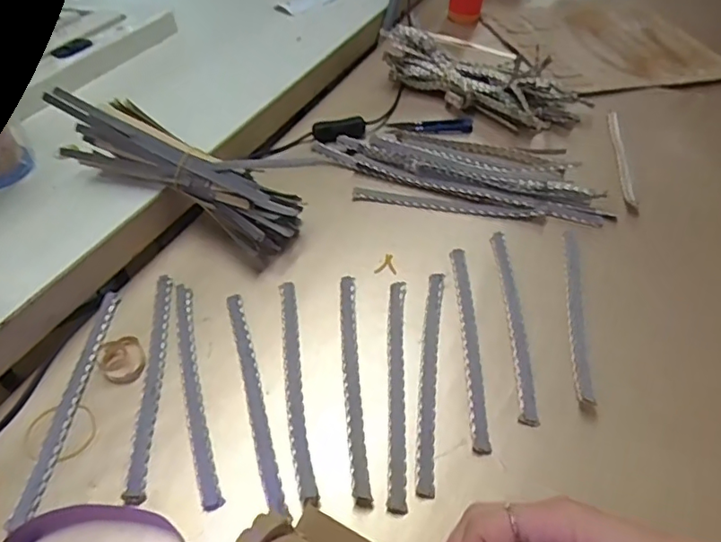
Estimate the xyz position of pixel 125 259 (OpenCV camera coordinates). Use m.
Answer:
(-0.204, -0.010, 0.480)

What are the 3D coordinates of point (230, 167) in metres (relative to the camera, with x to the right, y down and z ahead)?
(-0.116, -0.092, 0.494)

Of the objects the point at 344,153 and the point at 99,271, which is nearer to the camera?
the point at 99,271

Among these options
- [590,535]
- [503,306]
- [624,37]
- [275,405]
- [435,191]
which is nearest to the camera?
[590,535]

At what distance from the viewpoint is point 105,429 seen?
0.388 m

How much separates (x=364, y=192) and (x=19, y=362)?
33.4cm

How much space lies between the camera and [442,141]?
24.34 inches

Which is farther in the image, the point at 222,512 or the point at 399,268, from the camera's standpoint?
the point at 399,268

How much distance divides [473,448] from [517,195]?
27.3cm

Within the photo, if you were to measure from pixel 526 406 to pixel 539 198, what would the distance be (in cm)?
23.2

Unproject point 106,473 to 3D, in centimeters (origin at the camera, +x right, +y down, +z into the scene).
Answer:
(-16.9, 13.4, 36.7)

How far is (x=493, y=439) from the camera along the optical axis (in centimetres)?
38.6

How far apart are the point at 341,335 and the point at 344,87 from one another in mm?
440

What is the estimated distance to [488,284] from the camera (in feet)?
1.573

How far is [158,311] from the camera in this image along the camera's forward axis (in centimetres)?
45.8

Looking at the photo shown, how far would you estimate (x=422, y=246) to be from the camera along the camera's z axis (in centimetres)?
52.0

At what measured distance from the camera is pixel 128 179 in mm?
523

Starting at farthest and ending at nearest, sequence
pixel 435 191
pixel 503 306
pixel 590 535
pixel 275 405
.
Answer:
pixel 435 191
pixel 503 306
pixel 275 405
pixel 590 535

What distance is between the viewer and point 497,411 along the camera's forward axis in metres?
0.399

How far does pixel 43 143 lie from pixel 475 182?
1.433 ft

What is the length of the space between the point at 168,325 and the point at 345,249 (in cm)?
16.8

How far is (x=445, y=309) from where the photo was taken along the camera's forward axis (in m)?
0.466

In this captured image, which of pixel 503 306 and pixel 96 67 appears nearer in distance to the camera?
pixel 503 306
